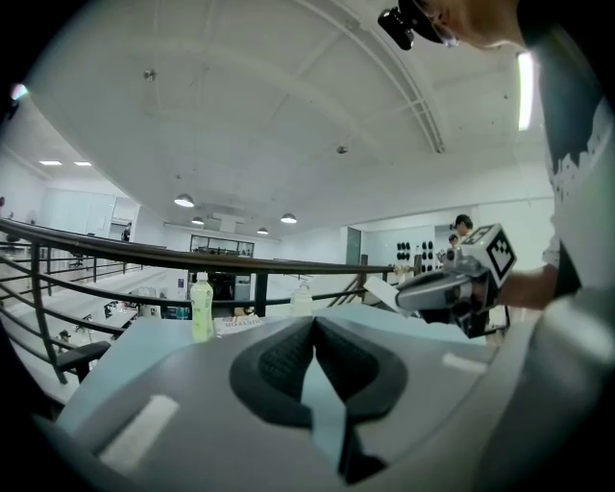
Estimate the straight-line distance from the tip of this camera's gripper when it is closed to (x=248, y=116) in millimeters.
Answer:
4026

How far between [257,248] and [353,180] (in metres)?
5.40

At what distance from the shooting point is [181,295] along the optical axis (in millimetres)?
6192

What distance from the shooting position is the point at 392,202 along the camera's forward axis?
3750 mm

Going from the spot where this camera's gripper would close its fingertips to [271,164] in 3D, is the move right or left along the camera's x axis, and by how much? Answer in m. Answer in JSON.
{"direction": "left", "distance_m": 1.309}

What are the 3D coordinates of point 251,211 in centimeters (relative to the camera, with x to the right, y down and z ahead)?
(-314.3, -175.9, 714.2)

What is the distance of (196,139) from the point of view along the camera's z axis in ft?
8.87

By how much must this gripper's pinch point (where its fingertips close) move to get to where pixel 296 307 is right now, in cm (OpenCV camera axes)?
(-6.7, 19.1, 42.8)

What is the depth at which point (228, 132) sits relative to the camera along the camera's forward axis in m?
2.78

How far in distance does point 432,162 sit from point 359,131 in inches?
83.37

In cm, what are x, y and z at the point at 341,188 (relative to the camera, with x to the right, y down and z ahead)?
(110.5, -209.4, 508.5)

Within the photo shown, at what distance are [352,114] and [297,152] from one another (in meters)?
1.84

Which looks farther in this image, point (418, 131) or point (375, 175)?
point (375, 175)

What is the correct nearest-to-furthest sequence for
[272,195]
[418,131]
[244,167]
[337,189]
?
[418,131]
[244,167]
[337,189]
[272,195]

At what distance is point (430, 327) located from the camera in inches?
23.44

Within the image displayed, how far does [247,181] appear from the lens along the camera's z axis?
5054 millimetres

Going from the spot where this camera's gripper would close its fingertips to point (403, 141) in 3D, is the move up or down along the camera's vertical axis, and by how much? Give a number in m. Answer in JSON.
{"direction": "up", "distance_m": 2.705}

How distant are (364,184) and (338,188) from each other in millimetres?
1064

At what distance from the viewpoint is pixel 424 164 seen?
302.4cm

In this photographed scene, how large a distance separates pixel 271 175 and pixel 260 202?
7.129 feet

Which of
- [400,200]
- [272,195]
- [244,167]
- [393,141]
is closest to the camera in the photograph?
[393,141]

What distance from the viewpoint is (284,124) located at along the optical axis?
2.76 meters

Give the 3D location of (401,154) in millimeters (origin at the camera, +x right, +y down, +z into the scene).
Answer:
(2536, -2593, 3328)

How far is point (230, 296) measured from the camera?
291.44 inches

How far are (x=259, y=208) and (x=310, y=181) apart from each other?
128.32 inches

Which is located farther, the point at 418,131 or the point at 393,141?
the point at 393,141
